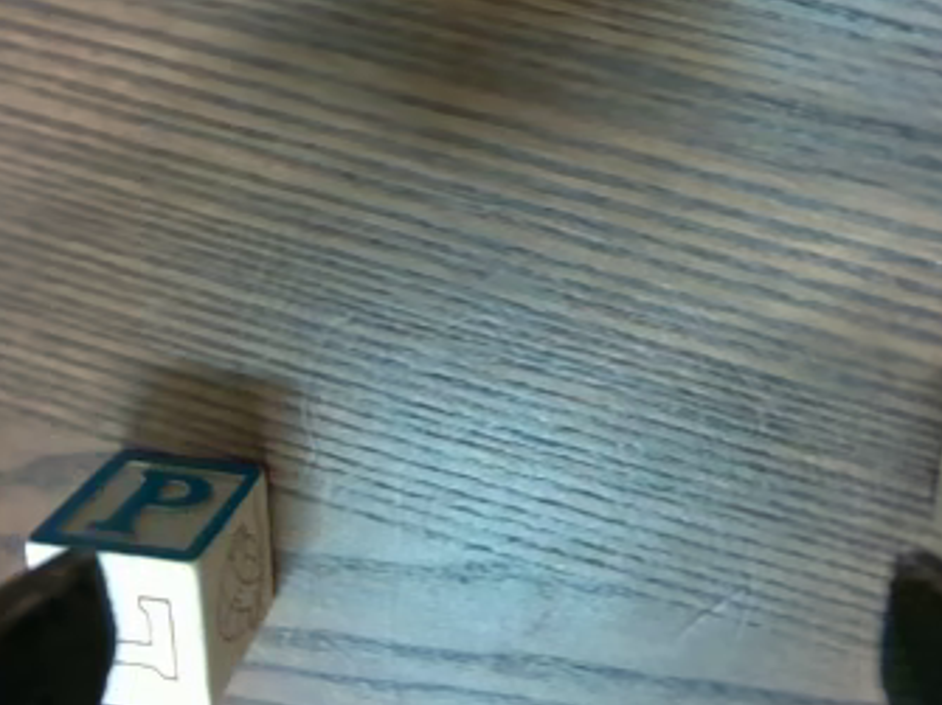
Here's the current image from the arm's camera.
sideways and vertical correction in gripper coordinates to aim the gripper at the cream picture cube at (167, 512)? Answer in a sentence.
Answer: It's 5.5 centimeters to the left and 2.9 centimeters down.
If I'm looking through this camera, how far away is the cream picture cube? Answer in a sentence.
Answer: It's 15.2 centimeters away.
